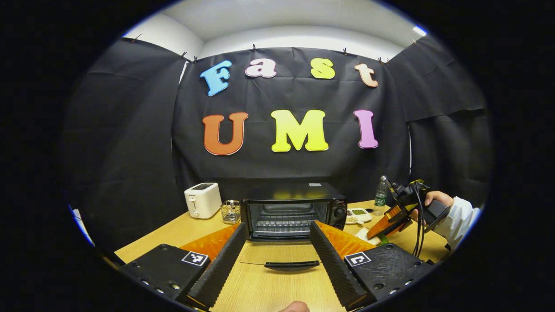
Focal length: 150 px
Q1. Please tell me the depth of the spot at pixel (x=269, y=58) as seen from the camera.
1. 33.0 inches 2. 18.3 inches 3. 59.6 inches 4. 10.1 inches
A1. 1.

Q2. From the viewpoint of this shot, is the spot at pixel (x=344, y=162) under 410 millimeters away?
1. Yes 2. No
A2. 2.

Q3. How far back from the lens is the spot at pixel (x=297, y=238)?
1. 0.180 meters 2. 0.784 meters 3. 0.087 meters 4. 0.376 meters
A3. 4.

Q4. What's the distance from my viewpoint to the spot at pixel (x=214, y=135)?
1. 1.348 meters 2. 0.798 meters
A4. 2.

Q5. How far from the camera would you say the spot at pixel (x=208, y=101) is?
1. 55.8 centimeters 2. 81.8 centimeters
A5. 2.

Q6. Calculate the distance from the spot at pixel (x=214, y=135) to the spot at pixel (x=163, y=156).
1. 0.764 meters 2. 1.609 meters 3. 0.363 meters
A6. 3.

